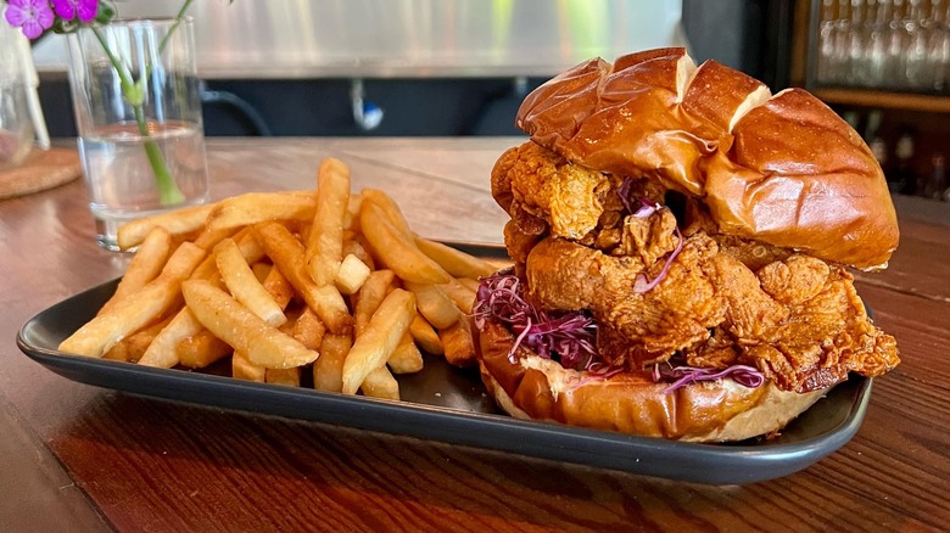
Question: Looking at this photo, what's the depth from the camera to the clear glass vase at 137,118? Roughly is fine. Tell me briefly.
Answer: About 24 inches from the camera.

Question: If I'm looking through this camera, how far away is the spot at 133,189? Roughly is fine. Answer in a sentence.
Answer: The spot at 133,189 sits about 24 inches away.

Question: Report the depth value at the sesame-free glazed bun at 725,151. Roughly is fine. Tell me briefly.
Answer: Roughly 15 inches.

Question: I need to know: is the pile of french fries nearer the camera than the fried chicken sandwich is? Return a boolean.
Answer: False

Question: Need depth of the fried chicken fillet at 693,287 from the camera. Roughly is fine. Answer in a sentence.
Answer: The fried chicken fillet at 693,287 sits about 15 inches away.

